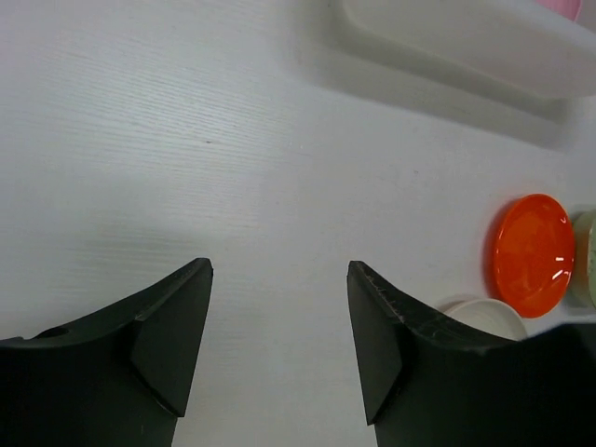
Would you need to slide right to line up with the translucent plastic bin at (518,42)?
A) Yes
B) No
A
Compute the distance along the gripper's forward axis from the finger tips to the translucent plastic bin.
A) 0.11 meters
B) 0.22 meters
B
